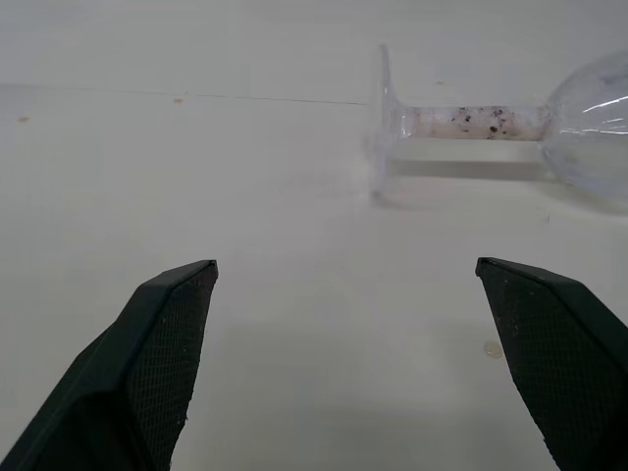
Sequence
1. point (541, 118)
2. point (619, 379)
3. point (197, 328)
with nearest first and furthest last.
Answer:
point (619, 379) → point (197, 328) → point (541, 118)

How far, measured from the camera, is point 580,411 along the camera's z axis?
6.5 cm

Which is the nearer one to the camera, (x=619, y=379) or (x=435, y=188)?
(x=619, y=379)

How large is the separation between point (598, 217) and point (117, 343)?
0.219 m

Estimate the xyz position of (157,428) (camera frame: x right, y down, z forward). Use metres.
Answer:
(-0.026, 0.033, 0.066)

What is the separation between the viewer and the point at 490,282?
98mm

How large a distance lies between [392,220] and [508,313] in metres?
0.106

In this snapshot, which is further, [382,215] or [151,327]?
[382,215]

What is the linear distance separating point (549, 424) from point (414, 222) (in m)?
0.124

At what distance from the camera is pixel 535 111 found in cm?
18.5

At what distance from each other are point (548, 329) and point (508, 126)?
0.465 feet

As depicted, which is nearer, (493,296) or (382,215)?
(493,296)

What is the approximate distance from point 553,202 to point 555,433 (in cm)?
16.0

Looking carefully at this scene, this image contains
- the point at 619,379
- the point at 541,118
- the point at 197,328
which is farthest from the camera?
the point at 541,118

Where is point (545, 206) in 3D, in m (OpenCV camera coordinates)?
(0.122, -0.016, 0.197)

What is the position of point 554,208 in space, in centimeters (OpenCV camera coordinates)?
(12.7, -1.5, 19.6)

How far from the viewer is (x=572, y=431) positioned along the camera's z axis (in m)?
0.067

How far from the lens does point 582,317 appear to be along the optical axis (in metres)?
0.067

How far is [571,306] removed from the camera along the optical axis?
0.069 meters

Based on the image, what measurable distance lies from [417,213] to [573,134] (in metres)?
0.098

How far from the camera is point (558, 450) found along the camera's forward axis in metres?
0.071

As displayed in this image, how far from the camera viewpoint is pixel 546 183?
0.206 m

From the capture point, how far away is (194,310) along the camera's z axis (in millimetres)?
85
